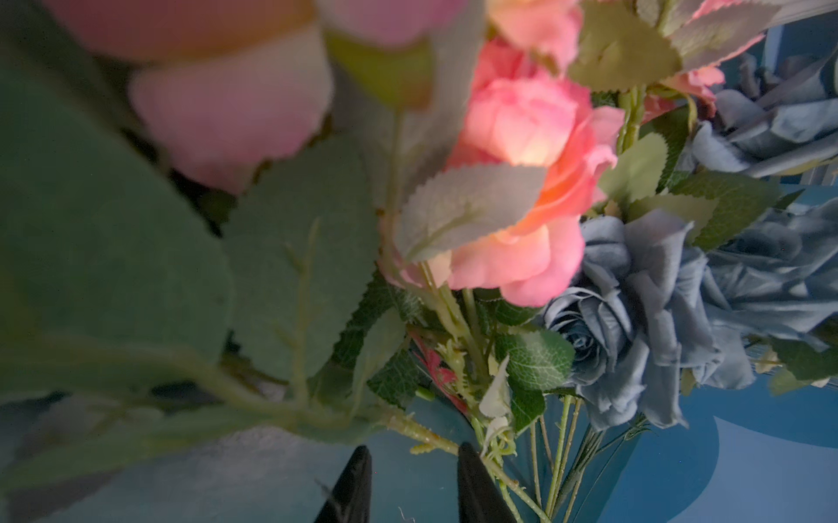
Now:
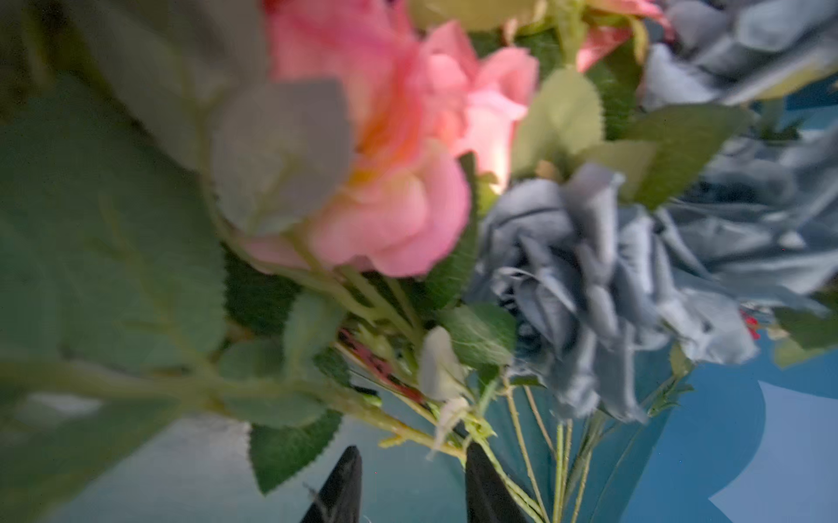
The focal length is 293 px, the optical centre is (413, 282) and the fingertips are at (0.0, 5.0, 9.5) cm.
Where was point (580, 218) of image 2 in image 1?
[639, 252]
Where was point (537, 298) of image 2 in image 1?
[598, 316]
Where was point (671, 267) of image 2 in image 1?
[702, 301]
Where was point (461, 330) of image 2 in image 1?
[529, 354]
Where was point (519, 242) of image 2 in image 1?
[584, 267]
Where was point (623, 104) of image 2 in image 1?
[671, 164]
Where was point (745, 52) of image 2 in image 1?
[773, 139]
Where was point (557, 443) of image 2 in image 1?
[556, 456]
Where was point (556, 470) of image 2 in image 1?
[552, 481]
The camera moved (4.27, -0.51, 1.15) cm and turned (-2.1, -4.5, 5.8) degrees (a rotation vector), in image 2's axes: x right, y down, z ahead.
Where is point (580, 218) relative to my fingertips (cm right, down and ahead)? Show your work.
Same point in image 1: (639, 252)
Lens distortion: small
Without the rotation = (639, 252) rotated by (2.1, 4.5, -5.8) degrees = (674, 213)
Disparity in x = 674 - 580 = 94 px
Pixels from centre = 674 - 413 = 261 px
Depth = (focal length * move right - pixels from centre * move ahead) / disparity = (293 * 4.27 - 261 * 1.15) / 94 = (1251.11 - 300.15) / 94 = 950.96 / 94 = 10.1 cm
Right of the camera = (x - centre x) * depth / focal length = (580 - 413) * 10.1 / 293 = 5.8 cm
Down from the camera = (y - centre y) * depth / focal length = (218 - 282) * 10.1 / 293 = -2.2 cm
Offset = (right, down, depth) - fingertips = (5.8, -2.2, 10.1) - (0.0, 5.0, 9.5) = (5.8, -7.2, 0.6) cm
Between the fingers? no
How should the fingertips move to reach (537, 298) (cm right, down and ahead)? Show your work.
Same point in image 1: (598, 316)
Lens distortion: small
Without the rotation = (598, 316) rotated by (2.1, 4.5, -5.8) degrees = (634, 286)
Disparity in x = 634 - 537 = 97 px
Pixels from centre = 634 - 413 = 221 px
Depth = (focal length * move right - pixels from centre * move ahead) / disparity = (293 * 4.27 - 221 * 1.15) / 97 = (1251.11 - 254.15) / 97 = 996.96 / 97 = 10.3 cm
Right of the camera = (x - centre x) * depth / focal length = (537 - 413) * 10.3 / 293 = 4.4 cm
Down from the camera = (y - centre y) * depth / focal length = (298 - 282) * 10.3 / 293 = 0.6 cm
Offset = (right, down, depth) - fingertips = (4.4, 0.6, 10.3) - (0.0, 5.0, 9.5) = (4.4, -4.4, 0.8) cm
Between the fingers? no
